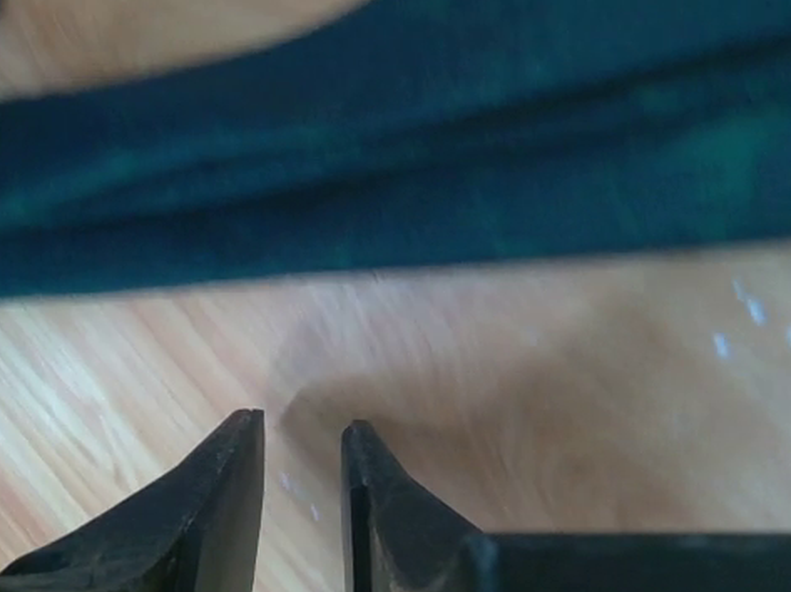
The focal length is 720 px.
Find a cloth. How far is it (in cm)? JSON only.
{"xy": [589, 99], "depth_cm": 11.8}
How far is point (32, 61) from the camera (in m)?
0.17
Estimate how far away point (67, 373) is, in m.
0.18
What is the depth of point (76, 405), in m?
0.18
